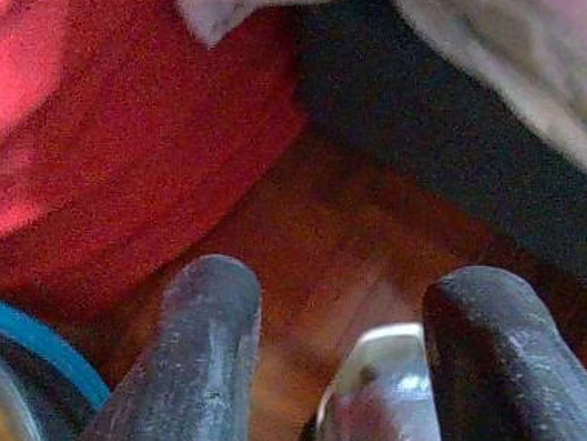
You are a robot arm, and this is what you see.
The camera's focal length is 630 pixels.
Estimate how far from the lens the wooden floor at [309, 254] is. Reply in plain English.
The camera is 60.1 centimetres from the wooden floor at [309, 254].
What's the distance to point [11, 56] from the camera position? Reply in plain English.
Estimated at 28.3 centimetres.
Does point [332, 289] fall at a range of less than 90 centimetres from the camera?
Yep.
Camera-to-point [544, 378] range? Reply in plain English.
Its depth is about 6.5 centimetres.
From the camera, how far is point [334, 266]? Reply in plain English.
Maybe 59.7 centimetres.
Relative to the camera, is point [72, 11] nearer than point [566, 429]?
Nope.
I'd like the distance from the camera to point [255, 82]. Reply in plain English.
I'd say 49.8 centimetres.
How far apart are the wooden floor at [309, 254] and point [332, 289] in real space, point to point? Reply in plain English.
About 4.1 centimetres.
